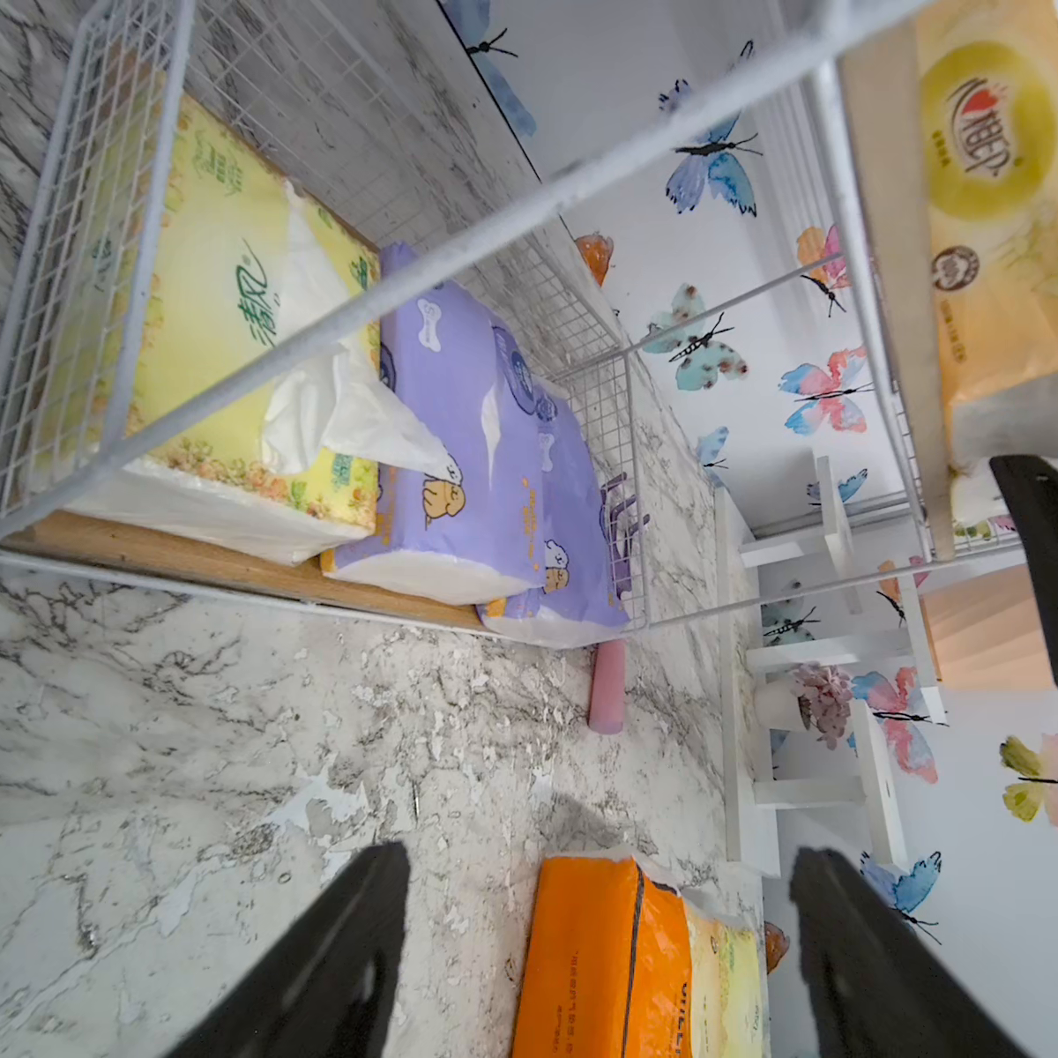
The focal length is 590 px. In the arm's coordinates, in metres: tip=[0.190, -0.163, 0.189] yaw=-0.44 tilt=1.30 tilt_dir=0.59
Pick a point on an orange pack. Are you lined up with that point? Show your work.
Orange pack: at (606, 986)
Where the gripper would land, going straight down: (51, 880)
Gap right in the image ~ 0.234 m
Gap up in the image ~ -0.044 m
Image right, in the arm's axes = (cos(yaw), sin(yaw)) = (cos(-0.44), sin(-0.44)) = (0.905, -0.426)
Image up, in the arm's axes = (-sin(yaw), cos(yaw)) = (0.426, 0.905)
Move = gap right * image right + gap up * image up = 0.234 * (0.905, -0.426) + (-0.044) * (0.426, 0.905) = (0.193, -0.140) m
New position = tip + move = (0.190, -0.163) + (0.193, -0.140) = (0.383, -0.303) m
Length of the move = sqrt(0.193**2 + (-0.140)**2) = 0.238 m
Lined up (within 0.02 m)? 0.238 >= 0.02, so no
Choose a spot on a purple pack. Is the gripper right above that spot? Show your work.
Purple pack: at (453, 545)
Where the gripper would land, going straight down: (51, 880)
Gap right in the image ~ 0.067 m
Gap up in the image ~ 0.113 m
Image right, in the arm's axes = (cos(yaw), sin(yaw)) = (cos(-0.44), sin(-0.44)) = (0.905, -0.426)
Image up, in the arm's axes = (-sin(yaw), cos(yaw)) = (0.426, 0.905)
Move = gap right * image right + gap up * image up = 0.067 * (0.905, -0.426) + 0.113 * (0.426, 0.905) = (0.109, 0.074) m
New position = tip + move = (0.190, -0.163) + (0.109, 0.074) = (0.299, -0.089) m
Length of the move = sqrt(0.109**2 + 0.074**2) = 0.132 m
Lined up (within 0.02 m)? 0.132 >= 0.02, so no
